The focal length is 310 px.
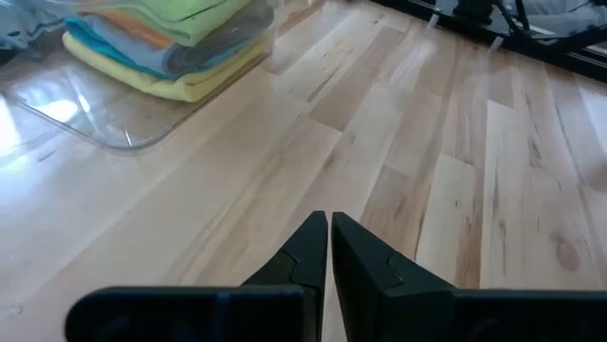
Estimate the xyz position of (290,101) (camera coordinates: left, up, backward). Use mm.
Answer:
(15, 72, -305)

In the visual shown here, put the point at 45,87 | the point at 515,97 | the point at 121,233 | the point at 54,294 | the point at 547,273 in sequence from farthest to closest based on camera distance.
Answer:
the point at 515,97 > the point at 45,87 > the point at 547,273 > the point at 121,233 > the point at 54,294

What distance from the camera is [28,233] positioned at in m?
0.174

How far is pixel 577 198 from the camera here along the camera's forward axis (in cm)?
28.2

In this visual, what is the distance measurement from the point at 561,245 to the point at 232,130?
0.919ft

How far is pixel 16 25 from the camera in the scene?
0.273 m

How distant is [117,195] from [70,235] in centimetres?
3.4

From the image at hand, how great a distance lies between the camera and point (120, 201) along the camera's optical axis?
197 millimetres

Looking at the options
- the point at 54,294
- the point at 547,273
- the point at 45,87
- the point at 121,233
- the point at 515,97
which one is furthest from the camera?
the point at 515,97

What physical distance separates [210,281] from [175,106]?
0.163m

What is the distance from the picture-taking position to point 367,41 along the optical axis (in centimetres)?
43.3

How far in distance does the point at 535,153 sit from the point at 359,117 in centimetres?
19.1

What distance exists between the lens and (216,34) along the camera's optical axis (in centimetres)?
26.3

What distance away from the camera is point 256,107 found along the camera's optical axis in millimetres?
288

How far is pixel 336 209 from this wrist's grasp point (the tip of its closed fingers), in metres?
0.116

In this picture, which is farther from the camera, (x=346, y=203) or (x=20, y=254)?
(x=346, y=203)

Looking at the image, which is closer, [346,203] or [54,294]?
[54,294]

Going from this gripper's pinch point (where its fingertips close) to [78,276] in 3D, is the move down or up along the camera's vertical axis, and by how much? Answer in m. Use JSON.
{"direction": "down", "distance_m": 0.036}

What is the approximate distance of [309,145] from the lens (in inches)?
10.45

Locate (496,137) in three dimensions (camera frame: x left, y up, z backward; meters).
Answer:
(-0.204, 0.039, -0.326)

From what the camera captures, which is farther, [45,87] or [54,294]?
[45,87]

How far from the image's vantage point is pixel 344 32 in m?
0.439

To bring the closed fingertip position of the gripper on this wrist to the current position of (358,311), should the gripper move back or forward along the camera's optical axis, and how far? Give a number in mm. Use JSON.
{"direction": "back", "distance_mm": 39}

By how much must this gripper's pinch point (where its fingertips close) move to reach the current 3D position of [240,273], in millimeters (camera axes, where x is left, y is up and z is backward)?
(49, -39, -71)

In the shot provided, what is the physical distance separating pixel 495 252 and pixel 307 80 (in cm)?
23.9

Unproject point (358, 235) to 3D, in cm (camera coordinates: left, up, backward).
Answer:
(-1.4, -1.6, -8.3)

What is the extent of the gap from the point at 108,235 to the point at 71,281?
3.0 cm
